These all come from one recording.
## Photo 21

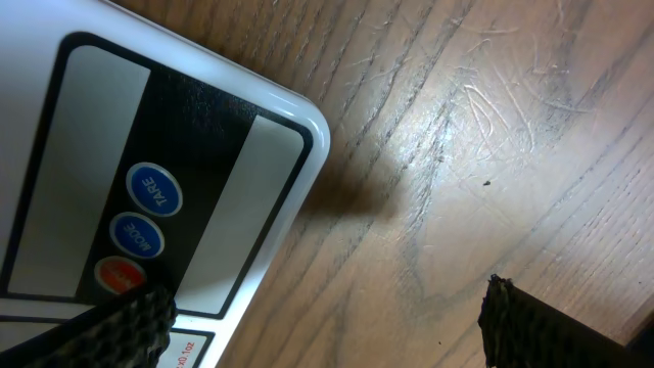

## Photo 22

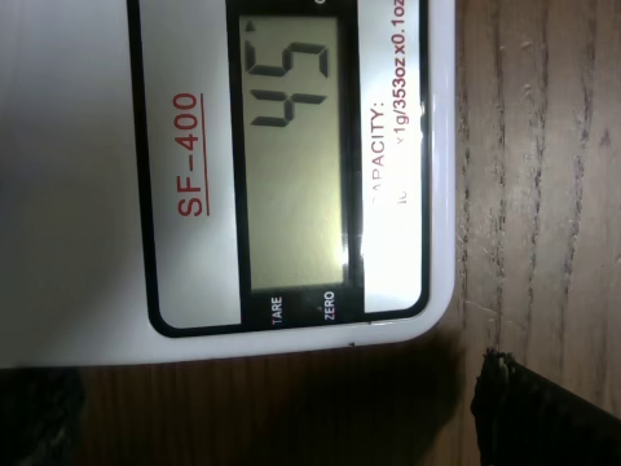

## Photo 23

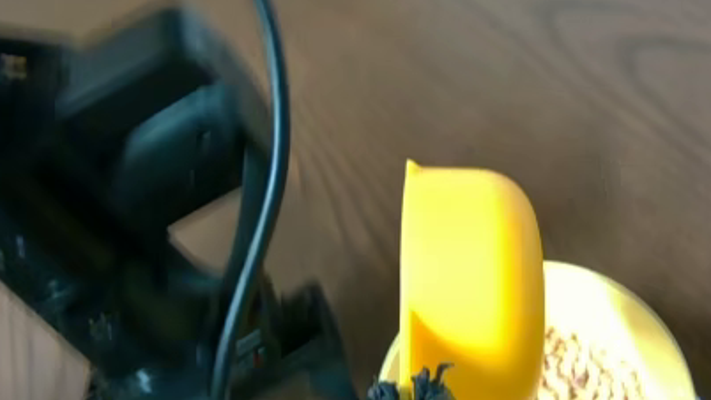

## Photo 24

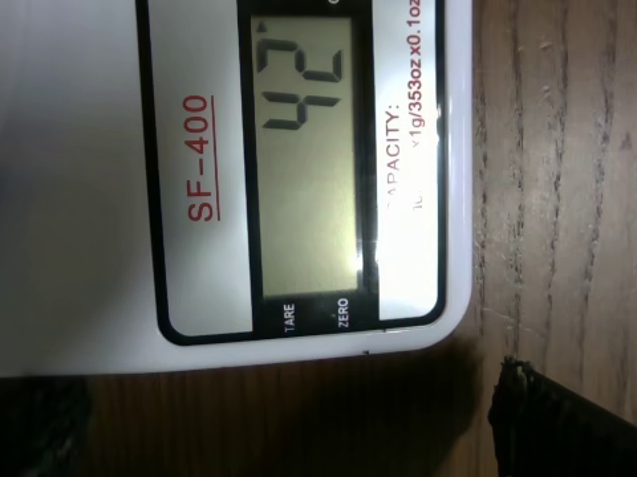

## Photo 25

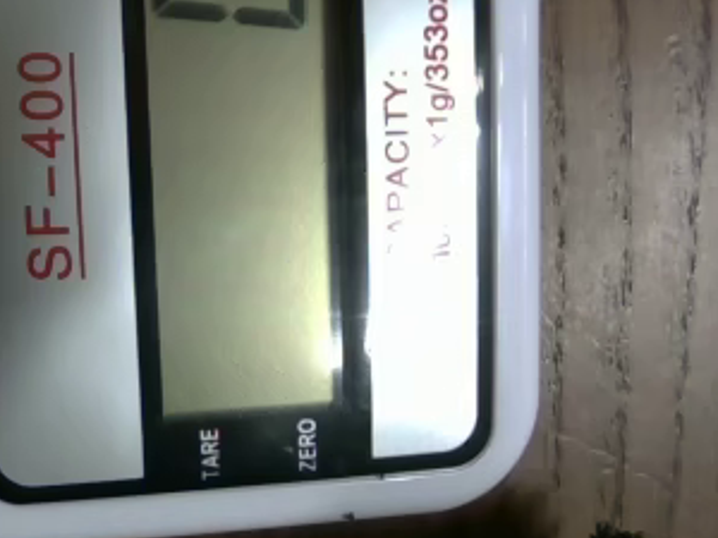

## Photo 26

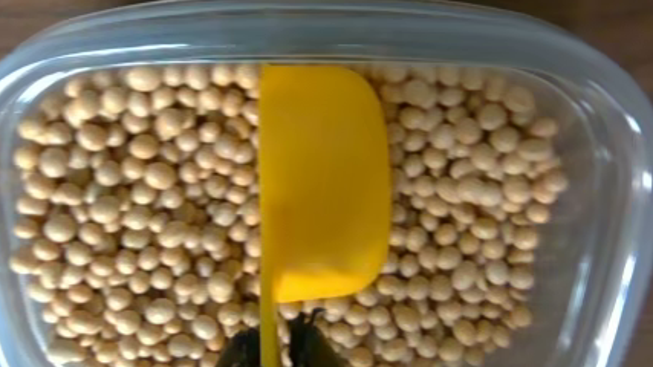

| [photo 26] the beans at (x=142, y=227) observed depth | 12 centimetres |
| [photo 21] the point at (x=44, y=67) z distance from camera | 6 centimetres |
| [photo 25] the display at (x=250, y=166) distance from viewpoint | 8 centimetres |
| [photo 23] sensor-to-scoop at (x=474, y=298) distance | 10 centimetres |
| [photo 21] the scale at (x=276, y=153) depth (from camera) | 9 centimetres |
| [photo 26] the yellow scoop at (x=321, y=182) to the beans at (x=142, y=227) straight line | 5 centimetres |
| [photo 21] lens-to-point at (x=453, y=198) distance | 13 centimetres |
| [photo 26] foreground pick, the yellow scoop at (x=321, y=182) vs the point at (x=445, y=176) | the yellow scoop at (x=321, y=182) |
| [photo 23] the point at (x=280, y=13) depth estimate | 64 centimetres |
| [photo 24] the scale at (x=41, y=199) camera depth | 8 centimetres |
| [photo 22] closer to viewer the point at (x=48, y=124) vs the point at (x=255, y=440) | the point at (x=48, y=124) |
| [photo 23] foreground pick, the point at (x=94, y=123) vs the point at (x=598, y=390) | the point at (x=94, y=123) |
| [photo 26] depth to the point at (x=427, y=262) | 14 centimetres |
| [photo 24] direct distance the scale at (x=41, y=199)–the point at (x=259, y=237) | 4 centimetres |
